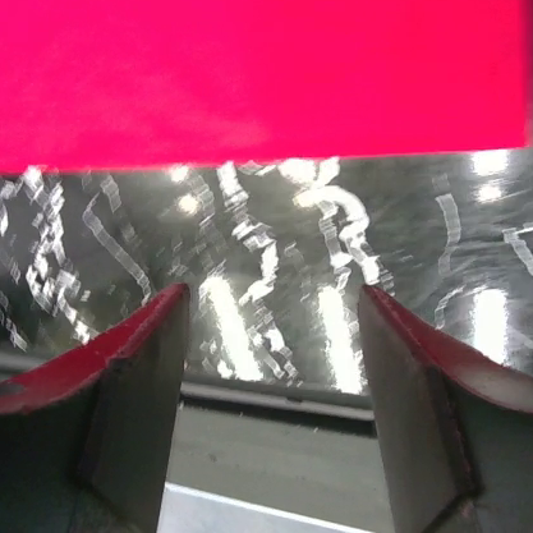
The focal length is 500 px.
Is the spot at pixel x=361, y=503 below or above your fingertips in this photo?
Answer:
Below
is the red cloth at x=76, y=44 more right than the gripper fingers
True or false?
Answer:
False
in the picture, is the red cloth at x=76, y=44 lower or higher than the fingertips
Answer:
Higher
